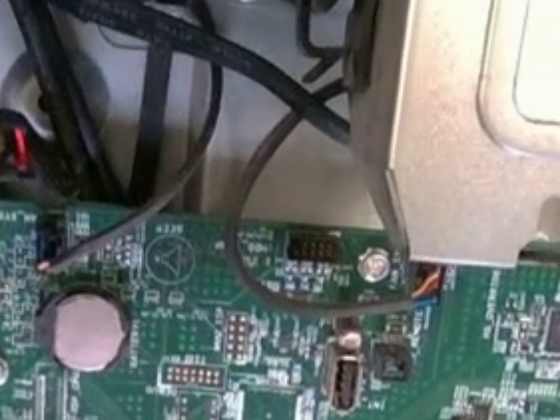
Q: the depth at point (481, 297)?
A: 20.0 cm
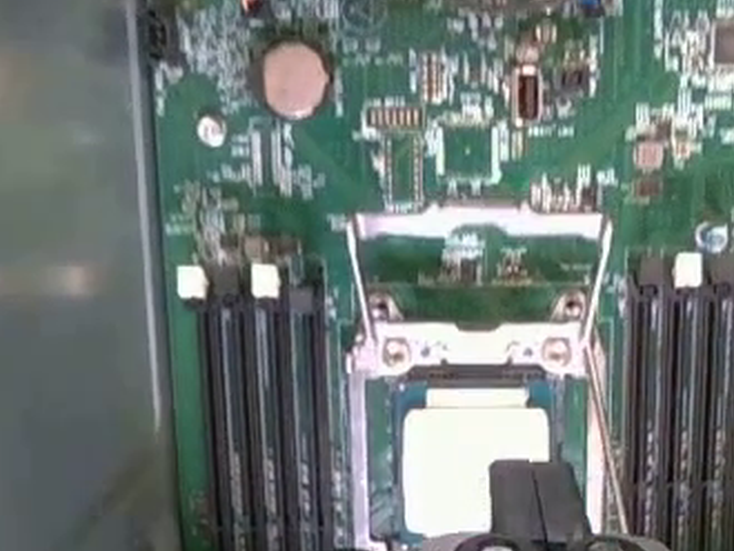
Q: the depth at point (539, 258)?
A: 24.8 cm
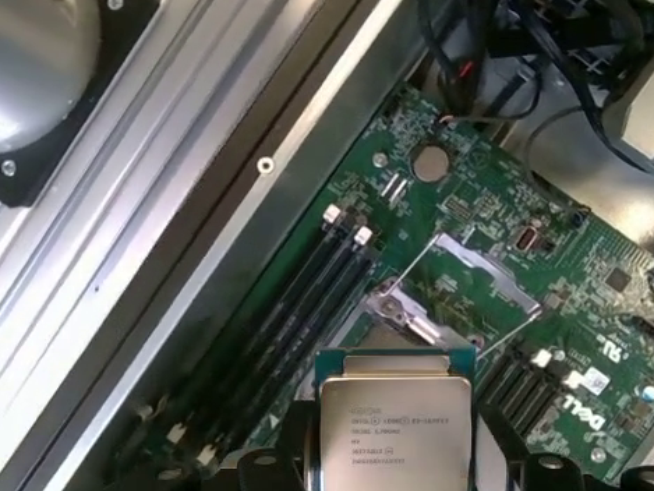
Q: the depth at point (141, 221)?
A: 34.4 cm
